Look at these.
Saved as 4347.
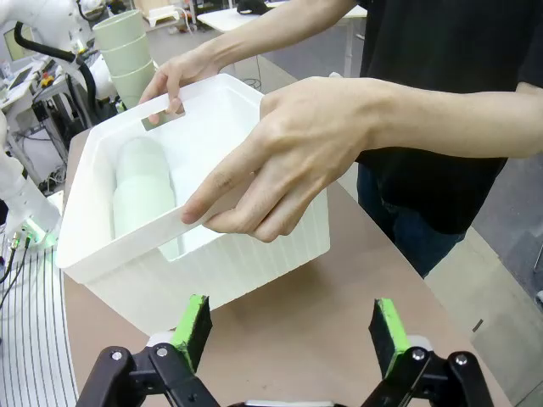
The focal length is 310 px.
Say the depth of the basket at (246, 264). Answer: 12.1in
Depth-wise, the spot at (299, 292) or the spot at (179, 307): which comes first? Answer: the spot at (179, 307)
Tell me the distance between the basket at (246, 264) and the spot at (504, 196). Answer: 89.5in
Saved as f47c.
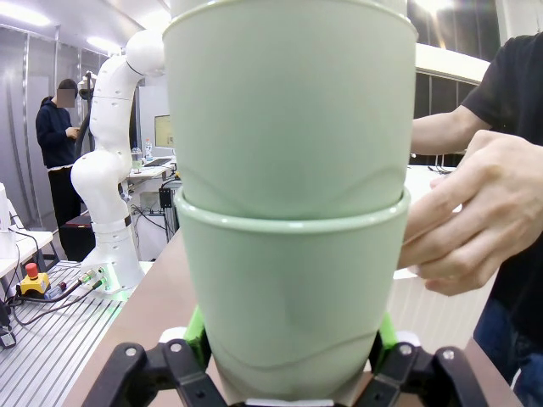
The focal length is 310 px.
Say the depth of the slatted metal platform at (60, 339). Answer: 22.7in
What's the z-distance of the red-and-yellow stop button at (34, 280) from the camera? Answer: 28.0in
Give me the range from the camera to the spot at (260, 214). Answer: 2.8in
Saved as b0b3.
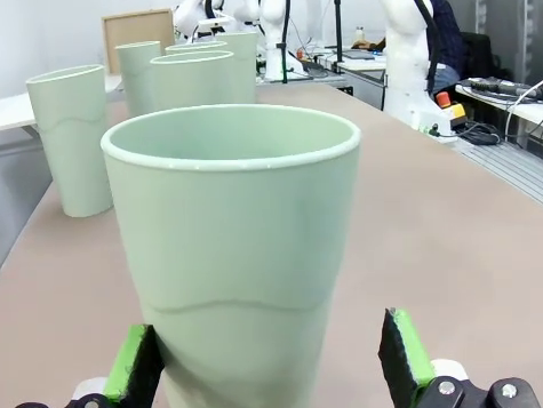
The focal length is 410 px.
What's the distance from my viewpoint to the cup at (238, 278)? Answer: 4.0in
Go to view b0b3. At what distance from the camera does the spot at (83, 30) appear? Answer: 124.8in
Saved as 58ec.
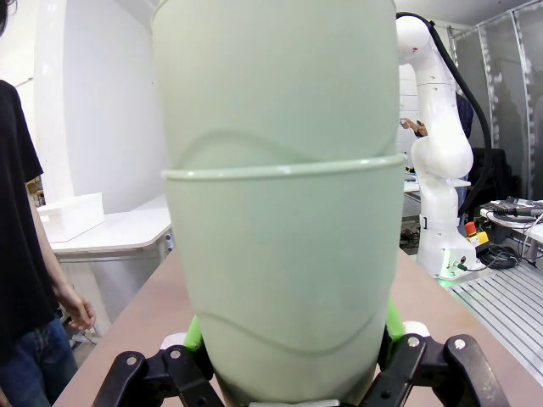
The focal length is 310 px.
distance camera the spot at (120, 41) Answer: 91.1in
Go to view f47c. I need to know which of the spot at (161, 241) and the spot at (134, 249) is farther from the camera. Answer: the spot at (161, 241)
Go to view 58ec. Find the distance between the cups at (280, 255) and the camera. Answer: 2.8in
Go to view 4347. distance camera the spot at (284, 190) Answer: 8.2in
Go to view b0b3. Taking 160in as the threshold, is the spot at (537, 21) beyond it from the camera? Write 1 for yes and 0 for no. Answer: 0
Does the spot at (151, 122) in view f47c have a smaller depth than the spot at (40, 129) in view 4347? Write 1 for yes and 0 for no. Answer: 0
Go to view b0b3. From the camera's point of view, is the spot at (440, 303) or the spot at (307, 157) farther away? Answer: the spot at (440, 303)
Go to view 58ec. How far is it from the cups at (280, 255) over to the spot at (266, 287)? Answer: 0.4in
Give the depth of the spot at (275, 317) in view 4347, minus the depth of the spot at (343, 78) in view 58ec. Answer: 15.3in
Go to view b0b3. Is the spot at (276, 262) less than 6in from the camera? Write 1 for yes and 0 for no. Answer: 1
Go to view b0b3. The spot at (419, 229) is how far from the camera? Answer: 15.5in
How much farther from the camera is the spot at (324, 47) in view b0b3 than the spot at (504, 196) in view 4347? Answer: 49.4in
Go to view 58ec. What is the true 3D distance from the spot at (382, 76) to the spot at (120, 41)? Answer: 121.6in
